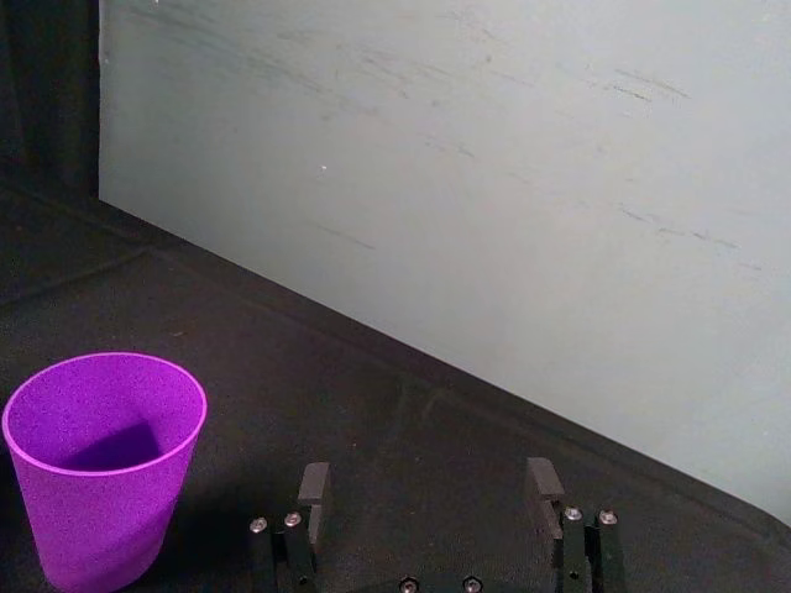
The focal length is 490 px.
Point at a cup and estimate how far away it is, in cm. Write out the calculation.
Pixel: (103, 426)
Edge pixels: (87, 356), (148, 566)
Apparent span = √((148 − 87)² + (566 − 356)²) = 219 px
True span ≈ 9.4 cm
Distance = focal length × true span ÷ apparent span = 490 × 9.4 ÷ 219 = 21.0 cm
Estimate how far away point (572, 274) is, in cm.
66.0
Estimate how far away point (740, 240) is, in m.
0.583
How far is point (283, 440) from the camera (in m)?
0.300
